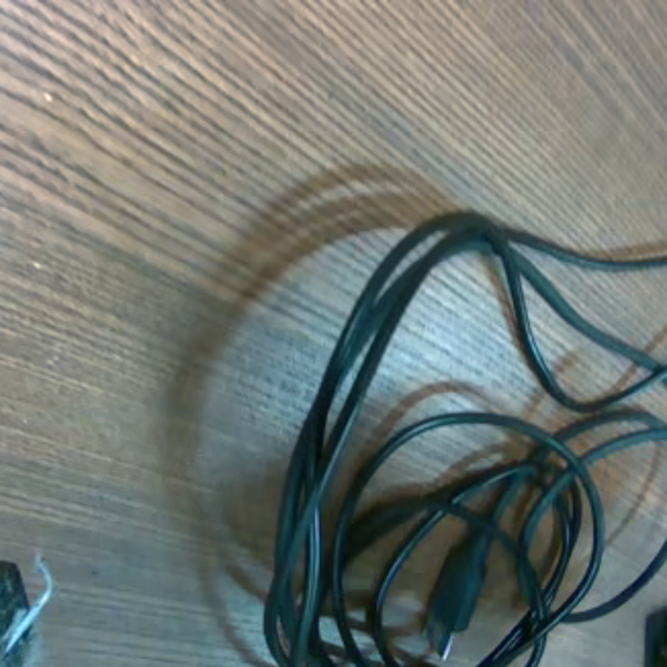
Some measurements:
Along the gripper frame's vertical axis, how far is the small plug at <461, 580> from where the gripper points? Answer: 3.8 in down
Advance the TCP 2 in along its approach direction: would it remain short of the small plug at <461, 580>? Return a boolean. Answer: True
